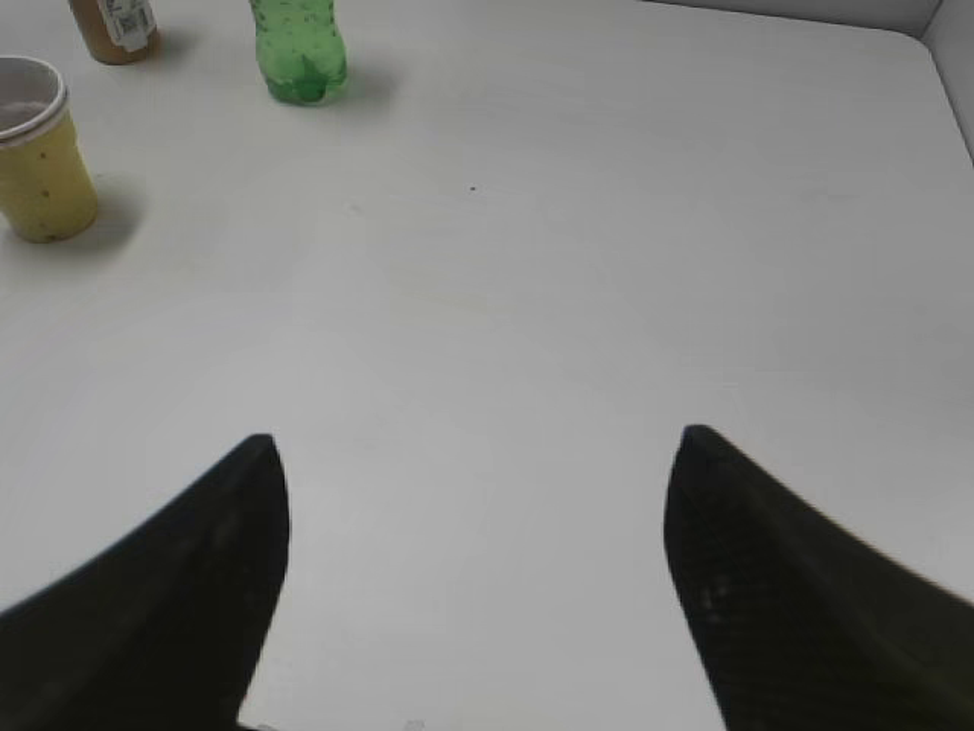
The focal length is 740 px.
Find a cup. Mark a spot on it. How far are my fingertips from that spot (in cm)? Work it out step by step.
Where the fingertips would meet: at (483, 494), depth: about 12.1 cm
Cup: at (49, 201), depth: about 41.7 cm
Forward = object depth - fingertip depth = 41.7 - 12.1 = 29.6 cm
Right of the fingertips: about -24.3 cm
Down from the fingertips: about -10.1 cm
Straight-line distance = sqrt(forward^2 + right^2 + down^2) = sqrt(29.6^2 + (-24.3)^2 + (-10.1)^2) = 39.6 cm
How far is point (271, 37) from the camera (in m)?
0.487
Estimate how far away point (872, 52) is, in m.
0.594
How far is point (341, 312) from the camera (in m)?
0.414
